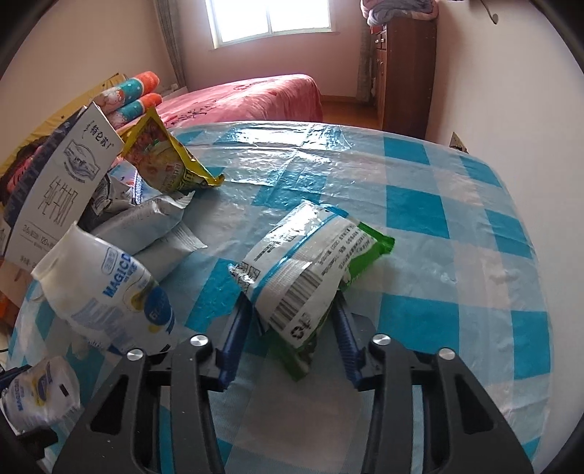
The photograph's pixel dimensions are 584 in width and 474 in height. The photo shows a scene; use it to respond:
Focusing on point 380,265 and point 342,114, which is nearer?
point 380,265

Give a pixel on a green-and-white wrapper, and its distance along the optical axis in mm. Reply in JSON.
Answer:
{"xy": [310, 248], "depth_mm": 105}

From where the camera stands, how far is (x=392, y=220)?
0.543 ft

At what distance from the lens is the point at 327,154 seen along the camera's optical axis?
234 millimetres

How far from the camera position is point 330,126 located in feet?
0.932

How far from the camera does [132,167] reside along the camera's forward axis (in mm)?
282

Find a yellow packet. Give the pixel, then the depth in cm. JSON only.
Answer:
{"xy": [168, 164], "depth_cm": 16.5}

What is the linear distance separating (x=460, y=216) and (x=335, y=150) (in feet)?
0.501

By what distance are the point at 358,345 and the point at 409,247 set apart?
0.101 metres

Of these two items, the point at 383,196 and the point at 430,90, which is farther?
the point at 430,90

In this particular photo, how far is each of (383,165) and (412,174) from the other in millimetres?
33

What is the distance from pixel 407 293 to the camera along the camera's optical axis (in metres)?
0.126

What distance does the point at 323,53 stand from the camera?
1.716 meters

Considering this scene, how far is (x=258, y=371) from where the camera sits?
106 mm

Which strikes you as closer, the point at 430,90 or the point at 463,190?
the point at 463,190

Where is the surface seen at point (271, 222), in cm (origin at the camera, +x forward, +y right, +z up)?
(17.4, -1.8, 1.5)

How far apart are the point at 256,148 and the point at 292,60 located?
2440 mm

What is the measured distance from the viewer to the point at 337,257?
104mm

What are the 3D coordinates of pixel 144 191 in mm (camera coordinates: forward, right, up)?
(229, -185, 62)

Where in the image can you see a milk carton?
[62, 190]
